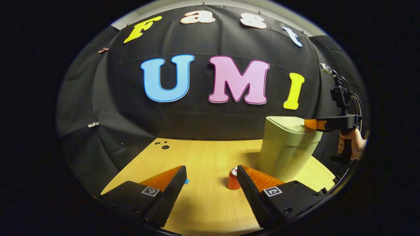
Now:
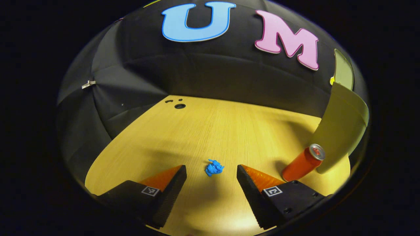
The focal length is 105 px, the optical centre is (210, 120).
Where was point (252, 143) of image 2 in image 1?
[209, 168]
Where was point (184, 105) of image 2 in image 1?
[168, 146]
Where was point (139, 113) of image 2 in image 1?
[136, 150]
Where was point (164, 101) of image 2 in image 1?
[154, 143]
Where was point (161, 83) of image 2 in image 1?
[150, 129]
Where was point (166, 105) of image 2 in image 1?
[156, 146]
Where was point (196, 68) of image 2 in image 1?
[172, 120]
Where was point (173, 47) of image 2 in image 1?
[154, 103]
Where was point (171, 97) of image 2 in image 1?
[158, 139]
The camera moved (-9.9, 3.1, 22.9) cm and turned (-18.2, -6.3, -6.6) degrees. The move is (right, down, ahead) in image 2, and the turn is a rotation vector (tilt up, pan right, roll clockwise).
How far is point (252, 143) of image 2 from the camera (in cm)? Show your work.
Match in image 1: (209, 168)
Lens distortion: too large to triangulate
Depth by eye ≈ 30.0 cm
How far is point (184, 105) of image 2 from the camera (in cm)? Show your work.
Match in image 1: (168, 146)
Lens distortion: too large to triangulate
Depth by eye ≈ 47.7 cm
